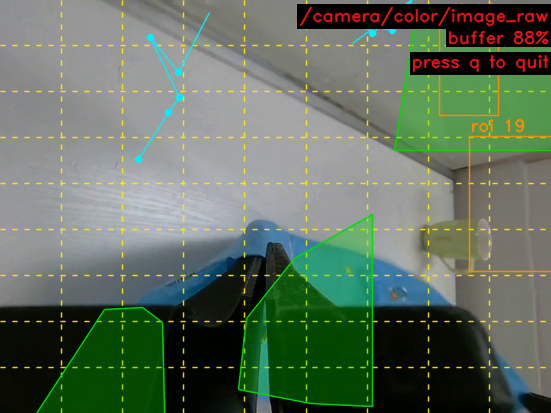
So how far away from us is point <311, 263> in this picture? ~46.6 cm
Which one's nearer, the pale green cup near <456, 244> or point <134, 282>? point <134, 282>
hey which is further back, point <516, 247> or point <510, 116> point <516, 247>
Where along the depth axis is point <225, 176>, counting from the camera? ~40.2 cm
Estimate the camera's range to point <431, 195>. ~77.1 cm
